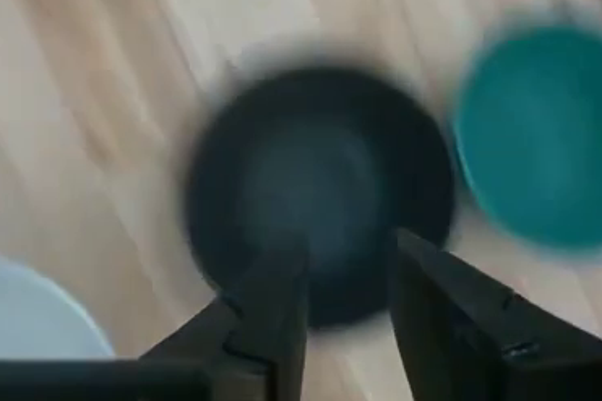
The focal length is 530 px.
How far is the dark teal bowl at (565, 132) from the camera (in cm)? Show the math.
Real size ~ 13.9 cm
Edge pixels: (532, 243), (591, 31)
Size in pixels = sqrt((591 - 532)**2 + (243 - 31)**2) = 220 px
Depth = focal length * real size / size in pixels = 530 * 13.9 / 220 = 33.5 cm
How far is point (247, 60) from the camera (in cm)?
33.9
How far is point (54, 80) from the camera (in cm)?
31.3
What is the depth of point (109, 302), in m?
0.307
